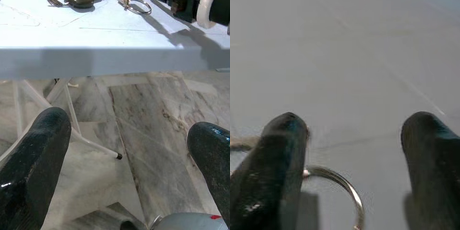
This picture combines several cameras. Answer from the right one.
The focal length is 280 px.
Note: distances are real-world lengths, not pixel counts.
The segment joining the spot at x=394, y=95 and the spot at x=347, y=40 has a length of 7.6 cm.
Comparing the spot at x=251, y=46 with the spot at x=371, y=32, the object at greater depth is the spot at x=371, y=32.
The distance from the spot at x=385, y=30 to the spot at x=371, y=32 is 1.6 cm.
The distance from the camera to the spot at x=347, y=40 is 23.7 cm.
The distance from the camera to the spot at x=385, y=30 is 26.1 cm.
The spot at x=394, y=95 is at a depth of 18.8 cm.
